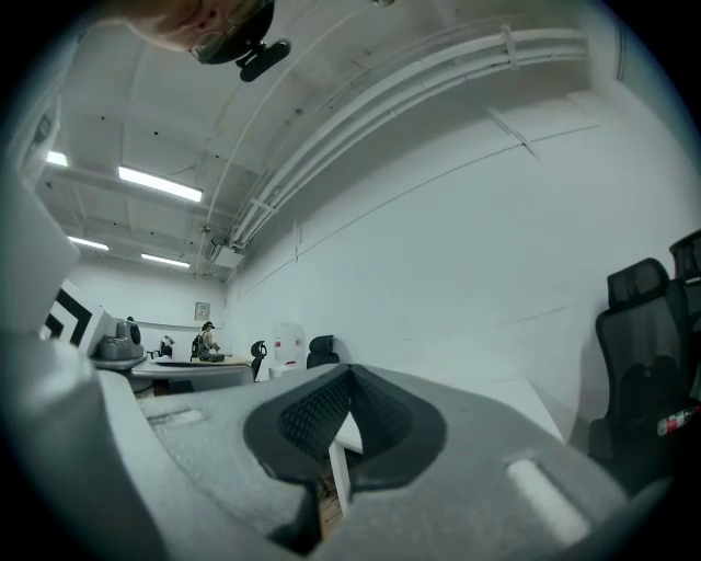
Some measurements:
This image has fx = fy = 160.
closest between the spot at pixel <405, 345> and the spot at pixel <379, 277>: The spot at pixel <405, 345>
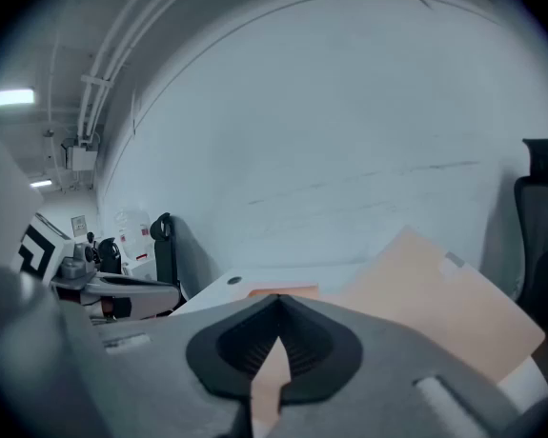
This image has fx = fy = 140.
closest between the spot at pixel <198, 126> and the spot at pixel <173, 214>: The spot at pixel <198, 126>
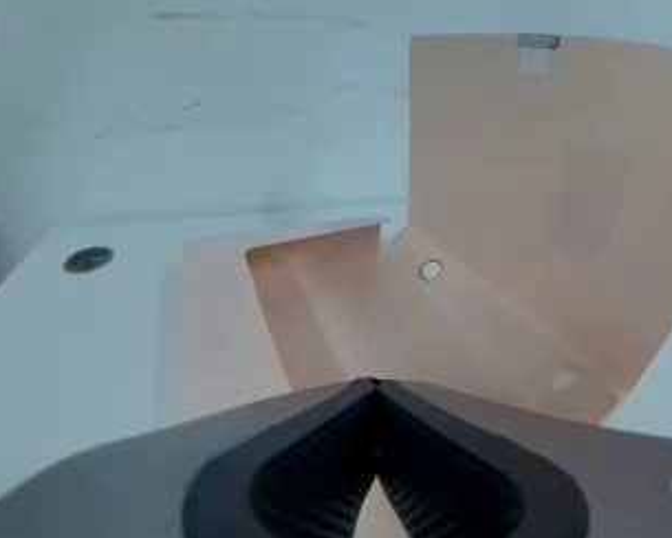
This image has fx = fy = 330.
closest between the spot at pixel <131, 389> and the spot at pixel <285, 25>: The spot at pixel <131, 389>
